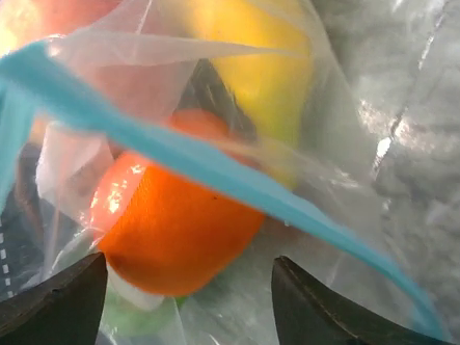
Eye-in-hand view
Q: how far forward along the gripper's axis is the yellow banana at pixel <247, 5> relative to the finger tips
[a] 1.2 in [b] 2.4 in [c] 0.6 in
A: [b] 2.4 in
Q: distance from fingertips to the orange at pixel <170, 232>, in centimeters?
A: 1.7 cm
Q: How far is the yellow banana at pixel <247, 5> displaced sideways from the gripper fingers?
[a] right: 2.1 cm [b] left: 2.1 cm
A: [a] right: 2.1 cm
